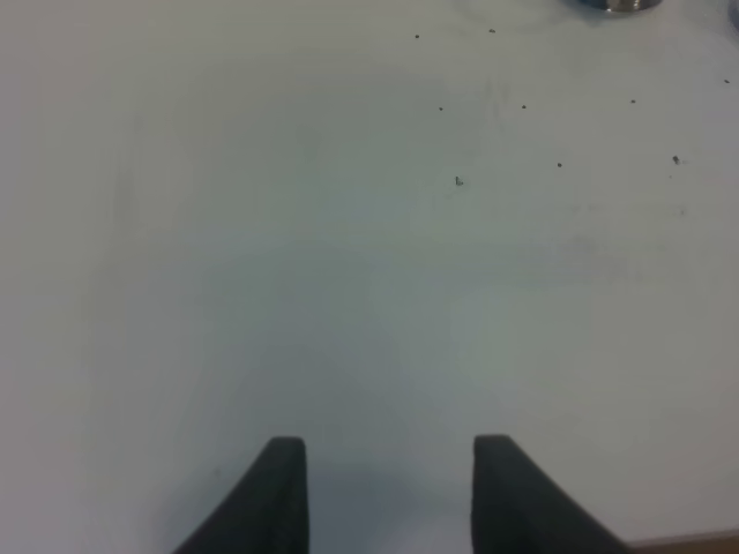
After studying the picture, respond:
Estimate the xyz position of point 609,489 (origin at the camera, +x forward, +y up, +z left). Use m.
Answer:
(0.335, -0.102, -0.114)

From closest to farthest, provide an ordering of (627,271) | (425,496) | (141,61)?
(425,496)
(627,271)
(141,61)

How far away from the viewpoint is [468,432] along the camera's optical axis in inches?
13.63

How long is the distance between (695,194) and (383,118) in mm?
199

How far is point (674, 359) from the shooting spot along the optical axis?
373mm

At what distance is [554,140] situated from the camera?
45.3 cm

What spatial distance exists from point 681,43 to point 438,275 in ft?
0.886

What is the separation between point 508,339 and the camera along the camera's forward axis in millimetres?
375

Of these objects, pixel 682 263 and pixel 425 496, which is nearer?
pixel 425 496

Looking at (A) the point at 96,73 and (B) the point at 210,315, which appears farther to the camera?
(A) the point at 96,73

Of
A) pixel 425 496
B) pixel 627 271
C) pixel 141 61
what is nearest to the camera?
pixel 425 496

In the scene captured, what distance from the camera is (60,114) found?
45.0cm

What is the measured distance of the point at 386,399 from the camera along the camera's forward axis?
0.353 metres

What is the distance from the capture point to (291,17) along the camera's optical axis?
50.9 centimetres

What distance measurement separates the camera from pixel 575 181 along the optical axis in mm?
436

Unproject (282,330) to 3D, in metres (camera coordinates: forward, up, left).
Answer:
(0.372, -0.030, 0.045)

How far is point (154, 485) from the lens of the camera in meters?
0.327

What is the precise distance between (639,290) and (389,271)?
13.9 cm

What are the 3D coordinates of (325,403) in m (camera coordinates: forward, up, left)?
(0.351, -0.065, 0.021)

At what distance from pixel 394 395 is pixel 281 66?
0.250m

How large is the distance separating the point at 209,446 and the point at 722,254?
30.5cm

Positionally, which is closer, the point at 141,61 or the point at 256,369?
the point at 256,369

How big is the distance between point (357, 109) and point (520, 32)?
13.8 cm
